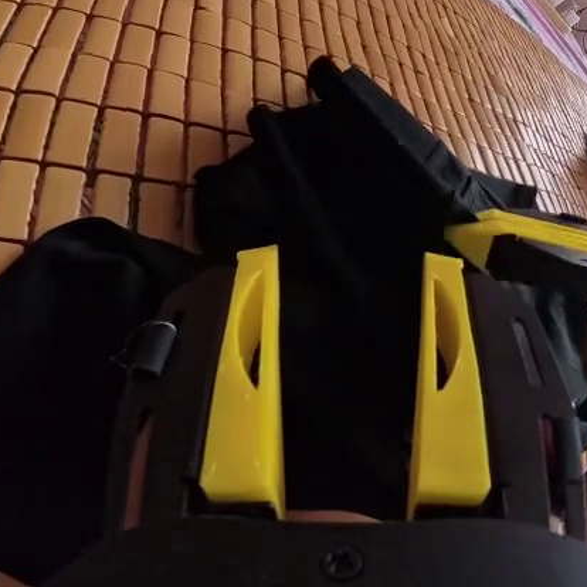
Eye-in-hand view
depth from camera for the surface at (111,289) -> About 17 cm.
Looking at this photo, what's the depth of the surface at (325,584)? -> About 5 cm.
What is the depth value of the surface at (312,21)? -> About 35 cm.
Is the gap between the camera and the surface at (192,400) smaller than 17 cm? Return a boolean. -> True
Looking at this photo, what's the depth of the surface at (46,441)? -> About 15 cm.
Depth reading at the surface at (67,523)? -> About 15 cm.
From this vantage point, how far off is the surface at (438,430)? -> About 7 cm.
